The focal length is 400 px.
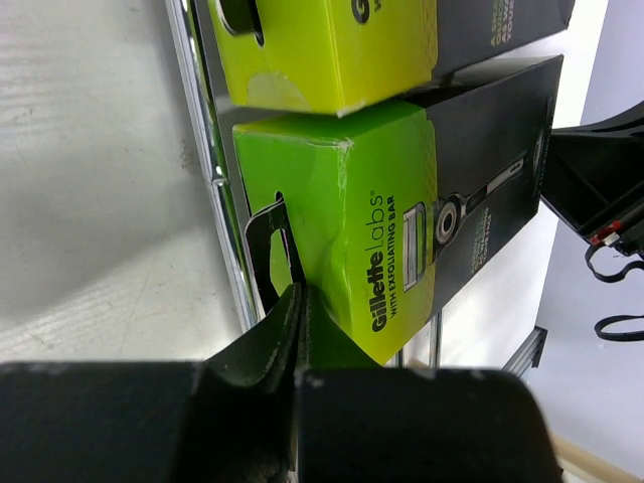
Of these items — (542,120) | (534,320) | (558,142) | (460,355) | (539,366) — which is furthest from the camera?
(539,366)

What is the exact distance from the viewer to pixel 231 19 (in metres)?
0.112

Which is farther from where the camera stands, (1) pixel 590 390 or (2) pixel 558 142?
(1) pixel 590 390

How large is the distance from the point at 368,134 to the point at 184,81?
7.1 cm

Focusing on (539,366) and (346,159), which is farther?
(539,366)

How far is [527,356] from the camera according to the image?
782 millimetres

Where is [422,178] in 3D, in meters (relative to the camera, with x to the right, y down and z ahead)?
(0.038, -0.025, 0.148)

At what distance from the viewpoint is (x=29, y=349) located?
0.472ft

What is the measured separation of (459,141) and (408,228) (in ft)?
0.145

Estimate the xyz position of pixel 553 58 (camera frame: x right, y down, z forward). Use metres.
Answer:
(0.127, -0.102, 0.213)

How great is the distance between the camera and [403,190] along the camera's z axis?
0.140 m

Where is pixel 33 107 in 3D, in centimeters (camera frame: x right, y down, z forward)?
(-9.2, -4.4, 12.5)

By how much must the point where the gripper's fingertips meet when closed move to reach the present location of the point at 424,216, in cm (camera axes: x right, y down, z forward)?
(4.6, -2.9, 0.8)

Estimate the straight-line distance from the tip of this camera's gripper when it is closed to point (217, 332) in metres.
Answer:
0.078

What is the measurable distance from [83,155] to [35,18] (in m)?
0.042

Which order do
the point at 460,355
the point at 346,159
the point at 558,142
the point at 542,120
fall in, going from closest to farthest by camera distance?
the point at 346,159 → the point at 542,120 → the point at 558,142 → the point at 460,355

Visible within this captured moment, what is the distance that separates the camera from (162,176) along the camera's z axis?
0.161 m

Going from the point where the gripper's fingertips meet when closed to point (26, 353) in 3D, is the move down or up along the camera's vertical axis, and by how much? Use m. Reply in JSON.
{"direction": "down", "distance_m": 0.022}

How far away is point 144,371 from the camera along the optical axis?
3.3 cm

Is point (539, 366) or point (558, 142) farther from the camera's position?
point (539, 366)

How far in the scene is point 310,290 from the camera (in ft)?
0.446

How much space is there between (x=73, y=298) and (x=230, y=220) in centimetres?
6.7

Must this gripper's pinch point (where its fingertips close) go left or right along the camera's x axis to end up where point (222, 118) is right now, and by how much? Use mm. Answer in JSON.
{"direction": "left", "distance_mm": 33}

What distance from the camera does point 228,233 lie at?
16.7cm

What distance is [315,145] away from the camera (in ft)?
0.385

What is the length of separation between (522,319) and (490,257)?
516 mm

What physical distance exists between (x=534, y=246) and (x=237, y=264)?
0.553m
